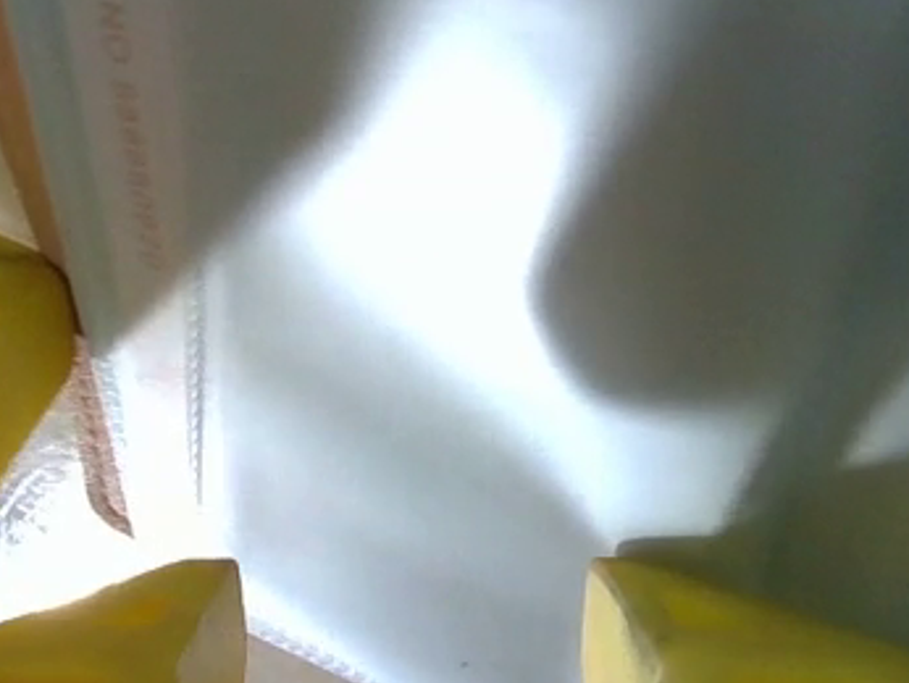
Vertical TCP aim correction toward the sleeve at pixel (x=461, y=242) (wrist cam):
up
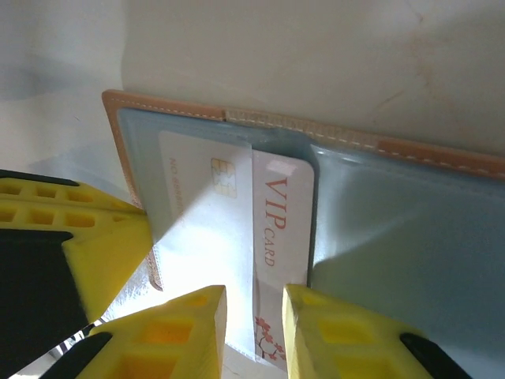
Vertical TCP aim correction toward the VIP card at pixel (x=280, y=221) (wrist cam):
up
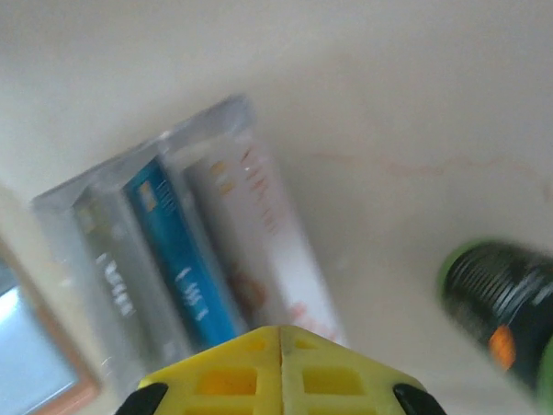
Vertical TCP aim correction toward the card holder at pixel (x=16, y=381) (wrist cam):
down
